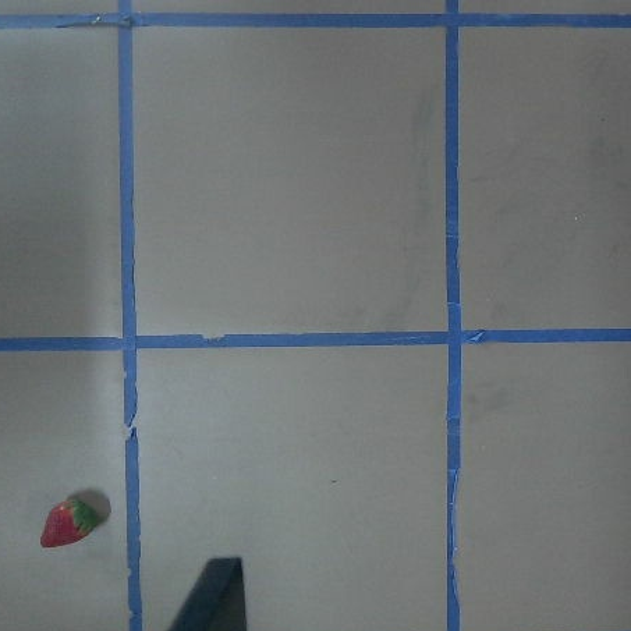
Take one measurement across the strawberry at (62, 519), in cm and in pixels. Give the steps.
Physical span ~ 2.8 cm
Edge pixels: (54, 509), (77, 540)
Apparent span = sqrt((77 - 54)**2 + (540 - 509)**2) = 39 px
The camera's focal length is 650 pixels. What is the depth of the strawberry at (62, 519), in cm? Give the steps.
Depth = focal length * physical span / apparent span = 650 * 2.8 / 39 = 46.7 cm
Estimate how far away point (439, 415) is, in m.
0.496
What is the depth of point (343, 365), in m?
0.491
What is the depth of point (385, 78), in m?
0.484
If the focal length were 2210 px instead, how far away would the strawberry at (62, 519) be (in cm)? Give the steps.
Depth = focal length * physical span / apparent span = 2210 * 2.8 / 39 = 158.7 cm
